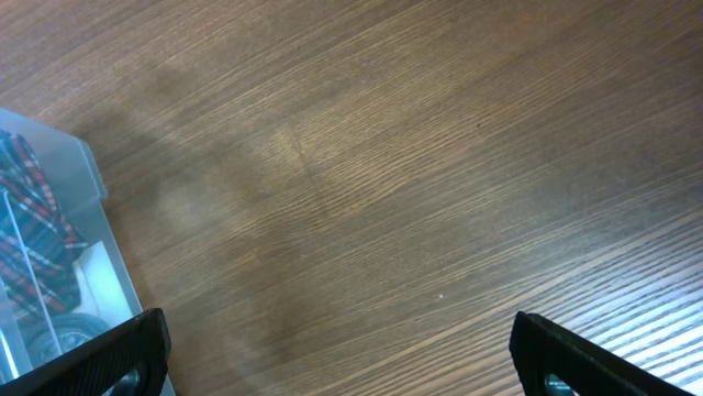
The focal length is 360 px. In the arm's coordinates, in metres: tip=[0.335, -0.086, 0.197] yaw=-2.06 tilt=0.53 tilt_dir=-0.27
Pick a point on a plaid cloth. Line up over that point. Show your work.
Plaid cloth: at (55, 243)
Where the gripper would land: (379, 259)
Offset right in the image ≈ -0.249 m
Offset up in the image ≈ 0.011 m
Image right, in the arm's axes = (cos(yaw), sin(yaw)) = (cos(-2.06), sin(-2.06)) = (-0.470, -0.883)
Image up, in the arm's axes = (-sin(yaw), cos(yaw)) = (0.883, -0.470)
Move = offset right × image right + offset up × image up = -0.249 × (-0.470, -0.883) + 0.011 × (0.883, -0.470) = (0.127, 0.215) m
Goal = tip + move = (0.335, -0.086) + (0.127, 0.215) = (0.462, 0.129) m
Distance to move = √(0.127² + 0.215²) = 0.250 m
Lined up before the move (within 0.02 m)? 0.250 ≥ 0.02, so no
